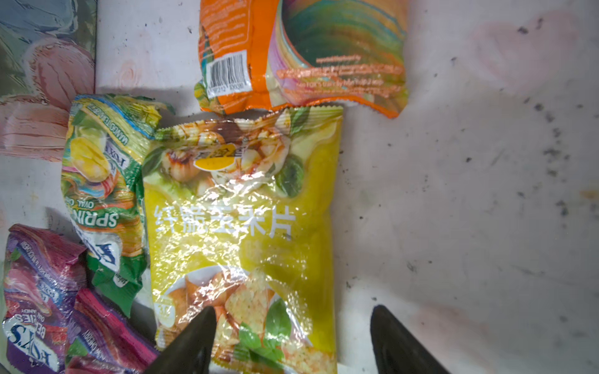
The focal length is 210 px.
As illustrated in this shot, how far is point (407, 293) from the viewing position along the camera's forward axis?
10.7 cm

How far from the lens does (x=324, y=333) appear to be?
0.339 ft

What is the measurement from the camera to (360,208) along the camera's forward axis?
4.53 inches

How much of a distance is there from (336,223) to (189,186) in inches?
3.42

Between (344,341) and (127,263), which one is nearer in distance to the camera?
(344,341)

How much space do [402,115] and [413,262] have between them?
2.73 inches

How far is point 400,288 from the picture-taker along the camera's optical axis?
108mm

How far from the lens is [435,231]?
0.10 meters

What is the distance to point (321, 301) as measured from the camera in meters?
0.10

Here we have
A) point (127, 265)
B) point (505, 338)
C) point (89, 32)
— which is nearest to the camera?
point (505, 338)

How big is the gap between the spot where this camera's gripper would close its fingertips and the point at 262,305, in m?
0.02

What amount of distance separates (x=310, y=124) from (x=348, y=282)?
8.3cm

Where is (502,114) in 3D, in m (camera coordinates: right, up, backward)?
(0.090, 0.033, -0.091)

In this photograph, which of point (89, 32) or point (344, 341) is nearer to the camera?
point (344, 341)

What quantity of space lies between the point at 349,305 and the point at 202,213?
0.317 ft

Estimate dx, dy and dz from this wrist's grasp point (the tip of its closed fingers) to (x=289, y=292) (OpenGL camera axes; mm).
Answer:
(-3, 6, -8)

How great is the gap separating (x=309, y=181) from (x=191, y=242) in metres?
0.08

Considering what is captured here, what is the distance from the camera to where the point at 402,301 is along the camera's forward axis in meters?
0.11

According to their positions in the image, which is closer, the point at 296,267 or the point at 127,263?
the point at 296,267

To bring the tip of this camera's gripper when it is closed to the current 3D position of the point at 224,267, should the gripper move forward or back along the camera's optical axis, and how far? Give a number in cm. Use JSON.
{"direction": "forward", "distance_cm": 2.1}

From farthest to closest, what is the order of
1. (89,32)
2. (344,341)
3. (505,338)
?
(89,32) > (344,341) > (505,338)

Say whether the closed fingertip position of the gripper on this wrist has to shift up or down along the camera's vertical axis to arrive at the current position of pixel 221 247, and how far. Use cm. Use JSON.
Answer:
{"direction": "up", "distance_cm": 2.4}

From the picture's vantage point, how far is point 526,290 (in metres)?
0.09

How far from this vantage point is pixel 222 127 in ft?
0.42

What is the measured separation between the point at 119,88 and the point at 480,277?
0.31 m

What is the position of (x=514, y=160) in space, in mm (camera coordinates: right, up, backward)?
(94, 14, -89)

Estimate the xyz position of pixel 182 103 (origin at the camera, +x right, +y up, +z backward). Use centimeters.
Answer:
(-9.0, 6.9, -16.9)
